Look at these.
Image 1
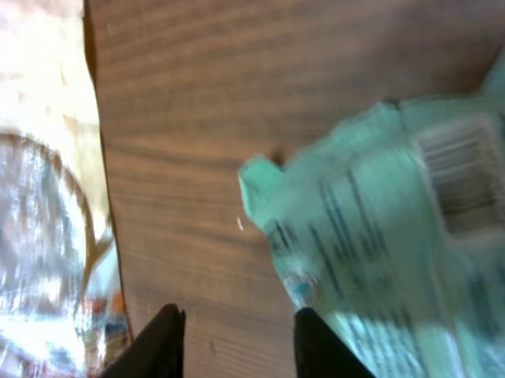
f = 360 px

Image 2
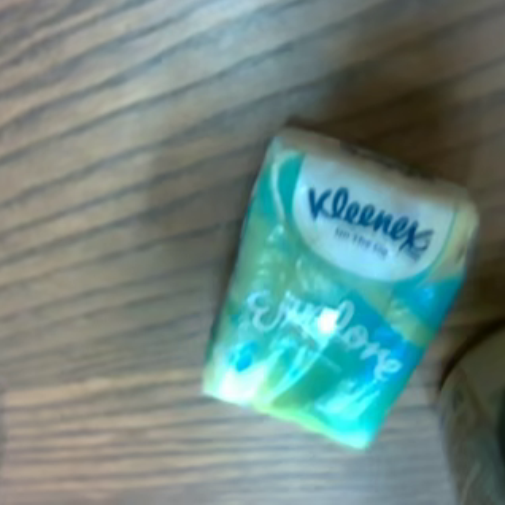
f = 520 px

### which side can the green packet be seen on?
right

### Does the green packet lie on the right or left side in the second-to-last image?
right

